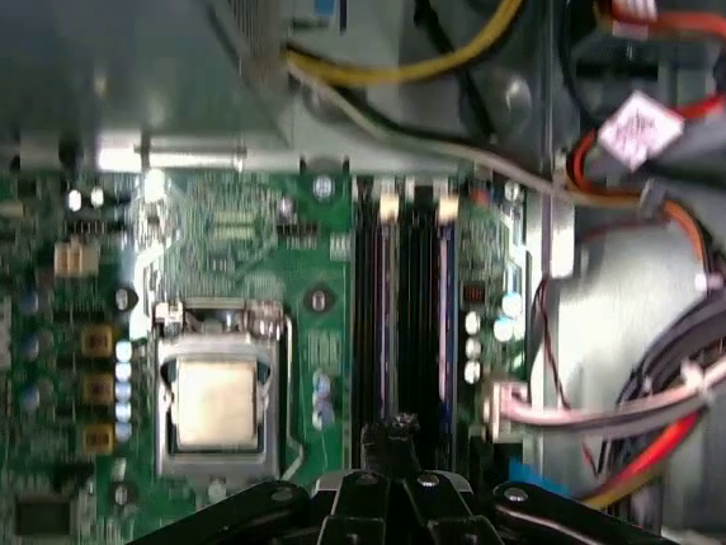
[request] Someone directly in front of the camera, looking back at it, wants to face the CPU socket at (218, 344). Should they turn right or left?
[reply] right
[request] If the left and right halves of the photo were swapped, would the CPU socket end up in the left half?
[reply] no
